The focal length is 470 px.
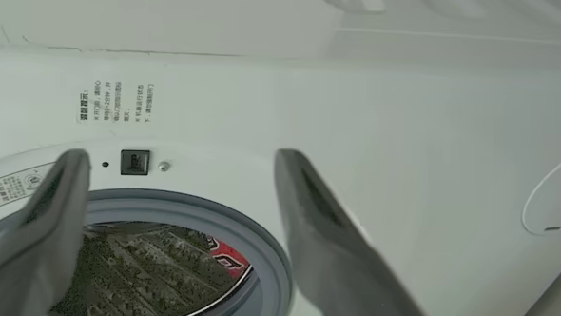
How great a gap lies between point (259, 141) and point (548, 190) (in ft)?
0.911

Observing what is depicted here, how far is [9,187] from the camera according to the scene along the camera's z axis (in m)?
0.325

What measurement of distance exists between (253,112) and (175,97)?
0.055 meters

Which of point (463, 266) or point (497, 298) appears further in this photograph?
point (497, 298)

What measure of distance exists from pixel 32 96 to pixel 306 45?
0.607ft

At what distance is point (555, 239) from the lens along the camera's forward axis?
20.46 inches

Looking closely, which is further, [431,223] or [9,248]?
[431,223]

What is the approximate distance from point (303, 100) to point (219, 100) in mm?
58

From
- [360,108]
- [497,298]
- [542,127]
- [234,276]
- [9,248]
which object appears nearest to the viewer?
[9,248]

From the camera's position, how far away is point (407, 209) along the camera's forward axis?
42.7 centimetres

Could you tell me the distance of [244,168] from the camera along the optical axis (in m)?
0.374

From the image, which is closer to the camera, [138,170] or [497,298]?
[138,170]

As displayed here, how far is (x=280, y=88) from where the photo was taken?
0.314 metres

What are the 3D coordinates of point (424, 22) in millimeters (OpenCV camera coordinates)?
(116, -113, 418)

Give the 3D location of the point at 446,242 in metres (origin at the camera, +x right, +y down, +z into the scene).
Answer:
(0.146, 0.075, 0.471)

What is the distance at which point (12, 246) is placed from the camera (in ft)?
0.248

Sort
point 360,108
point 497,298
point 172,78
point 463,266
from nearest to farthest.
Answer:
point 172,78 → point 360,108 → point 463,266 → point 497,298

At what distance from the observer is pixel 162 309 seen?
25.38 inches

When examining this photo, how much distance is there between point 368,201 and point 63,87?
256mm

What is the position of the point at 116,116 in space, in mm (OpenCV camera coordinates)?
(-105, -27, 291)

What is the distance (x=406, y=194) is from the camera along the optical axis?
41.3 cm

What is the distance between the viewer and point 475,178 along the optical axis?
42.4 centimetres

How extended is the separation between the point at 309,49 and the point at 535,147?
21.4 cm
